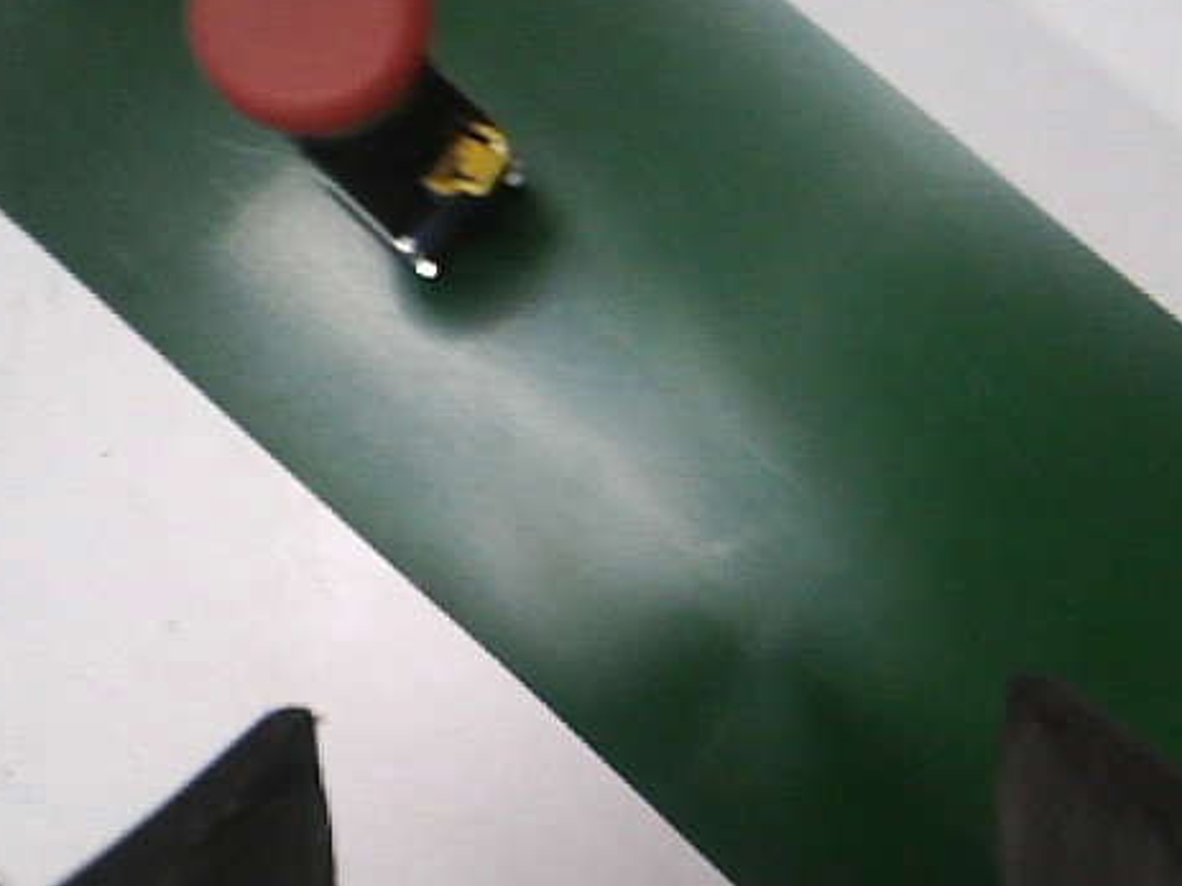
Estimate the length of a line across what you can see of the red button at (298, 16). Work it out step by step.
Actual span: about 3.1 cm
Edges: (187, 16), (430, 16)
Span in the image = 430 - 187 = 243 px
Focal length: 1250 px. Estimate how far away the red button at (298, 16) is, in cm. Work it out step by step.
Distance = focal length * actual span / span in the image = 1250 * 3.1 / 243 = 15.9 cm
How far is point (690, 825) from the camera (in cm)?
25.0
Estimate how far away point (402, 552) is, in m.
0.26
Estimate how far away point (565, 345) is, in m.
0.27
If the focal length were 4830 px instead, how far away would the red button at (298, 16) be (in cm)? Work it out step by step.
Distance = focal length * actual span / span in the image = 4830 * 3.1 / 243 = 61.6 cm
